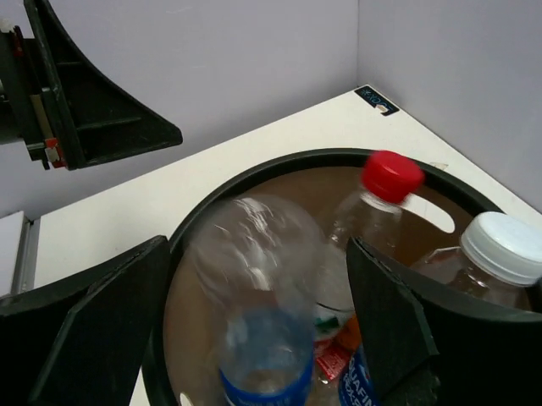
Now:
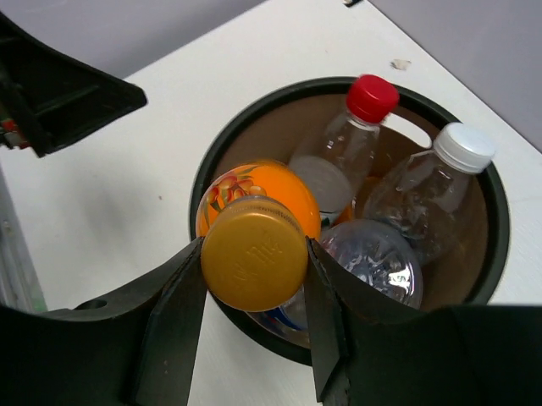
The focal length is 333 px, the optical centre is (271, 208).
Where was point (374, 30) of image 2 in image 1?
[410, 135]
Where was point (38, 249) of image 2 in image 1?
hidden
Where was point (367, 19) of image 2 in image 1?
[404, 127]
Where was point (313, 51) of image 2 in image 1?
hidden
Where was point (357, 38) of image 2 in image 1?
[393, 142]
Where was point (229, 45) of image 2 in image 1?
[267, 142]
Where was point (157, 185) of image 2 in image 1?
hidden
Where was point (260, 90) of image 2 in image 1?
hidden
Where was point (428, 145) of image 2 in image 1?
[456, 230]
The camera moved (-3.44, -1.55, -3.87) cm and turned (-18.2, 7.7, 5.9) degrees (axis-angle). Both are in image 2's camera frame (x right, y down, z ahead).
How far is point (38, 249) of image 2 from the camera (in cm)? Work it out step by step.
Match in image 1: hidden, so can't triangulate
Estimated depth: about 48.8 cm
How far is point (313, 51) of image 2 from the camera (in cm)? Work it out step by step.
Match in image 1: hidden, so can't triangulate
Estimated depth: about 56.7 cm
